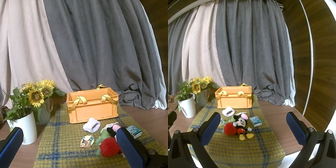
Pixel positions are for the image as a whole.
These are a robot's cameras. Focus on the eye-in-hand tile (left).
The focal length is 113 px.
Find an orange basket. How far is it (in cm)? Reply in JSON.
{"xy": [92, 108], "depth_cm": 60.4}
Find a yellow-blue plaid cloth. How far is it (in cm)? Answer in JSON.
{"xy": [71, 165], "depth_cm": 34.5}
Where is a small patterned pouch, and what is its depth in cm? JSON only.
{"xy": [86, 141], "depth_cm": 42.9}
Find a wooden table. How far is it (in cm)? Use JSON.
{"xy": [153, 123], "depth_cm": 47.4}
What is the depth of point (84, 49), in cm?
67.4
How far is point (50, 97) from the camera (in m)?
0.685
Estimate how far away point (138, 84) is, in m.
0.683
